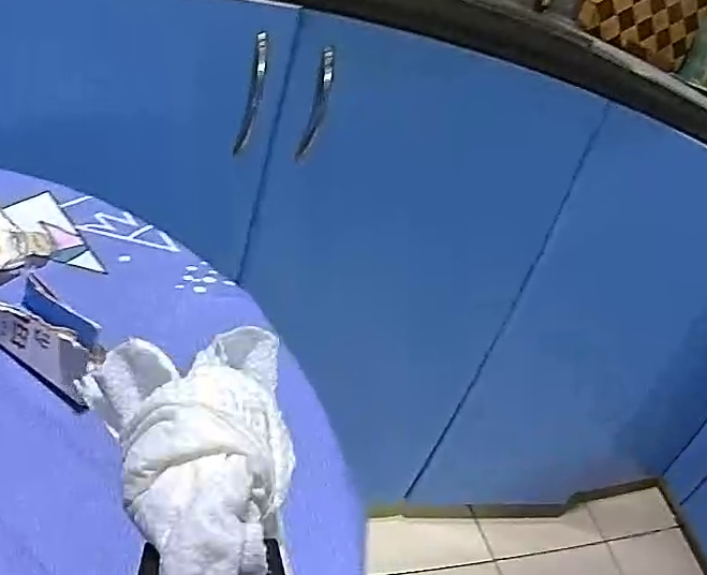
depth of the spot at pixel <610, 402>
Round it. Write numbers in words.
one hundred three centimetres
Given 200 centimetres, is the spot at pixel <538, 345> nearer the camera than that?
yes
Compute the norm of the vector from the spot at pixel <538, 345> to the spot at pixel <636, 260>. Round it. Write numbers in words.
eighteen centimetres
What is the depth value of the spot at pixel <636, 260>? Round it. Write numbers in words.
eighty-four centimetres
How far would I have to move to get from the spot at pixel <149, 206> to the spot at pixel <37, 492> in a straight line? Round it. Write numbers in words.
thirty-eight centimetres
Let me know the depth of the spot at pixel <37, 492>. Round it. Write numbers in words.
twenty-three centimetres
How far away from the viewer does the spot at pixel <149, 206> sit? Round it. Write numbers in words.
fifty-eight centimetres
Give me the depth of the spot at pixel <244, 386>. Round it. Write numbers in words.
twelve centimetres
